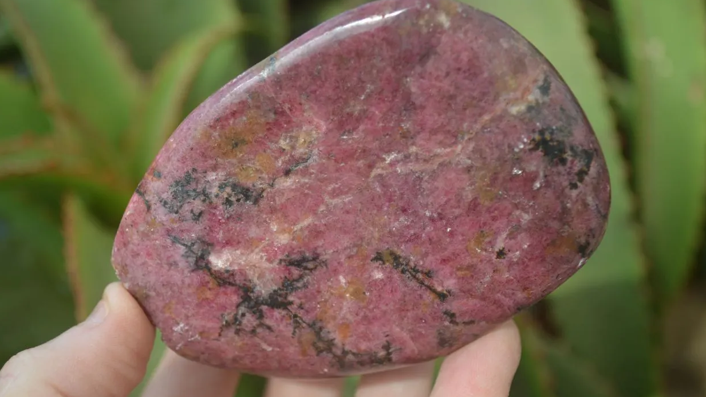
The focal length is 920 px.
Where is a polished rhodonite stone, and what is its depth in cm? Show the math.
Location: (367, 198)
Edges: (128, 284), (582, 116)
Size in pixels = sqrt((582 - 128)^2 + (284 - 116)^2) = 484 px
Real size: about 10.0 cm
Distance from the camera = focal length * real size / size in pixels = 920 * 10.0 / 484 = 19.0 cm
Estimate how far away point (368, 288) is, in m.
0.195
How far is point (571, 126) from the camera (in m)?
0.189
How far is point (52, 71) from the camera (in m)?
0.266
